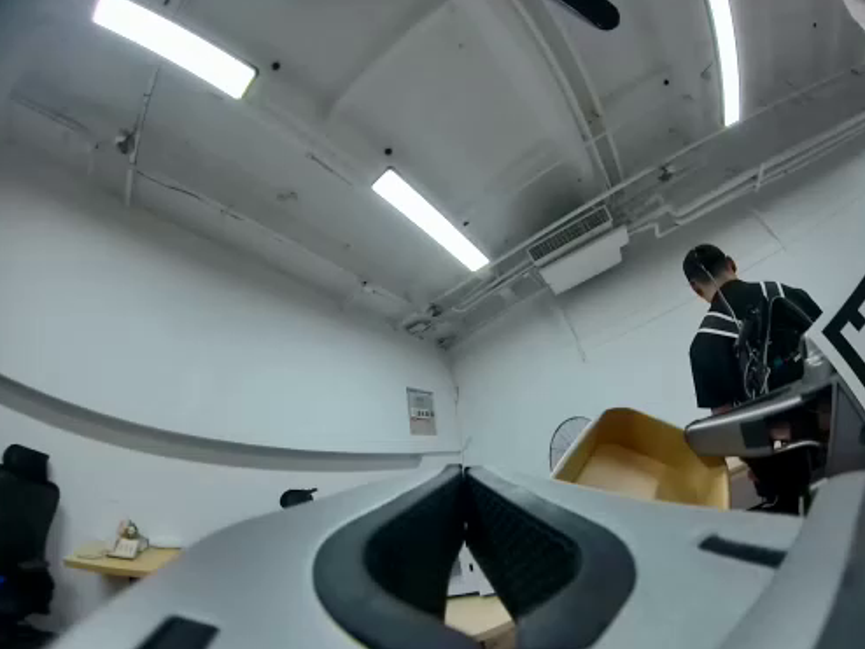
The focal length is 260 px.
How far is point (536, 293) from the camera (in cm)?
342.5
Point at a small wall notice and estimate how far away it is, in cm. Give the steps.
Pixel: (419, 410)
Edge pixels: (419, 388), (424, 435)
Apparent size = √((424 − 419)² + (435 − 388)²) = 47 px
Physical size ≈ 58.0 cm
Depth = focal length × physical size ÷ apparent size = 260 × 58.0 ÷ 47 = 320.9 cm
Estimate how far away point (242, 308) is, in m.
1.832
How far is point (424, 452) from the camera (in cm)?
288.8
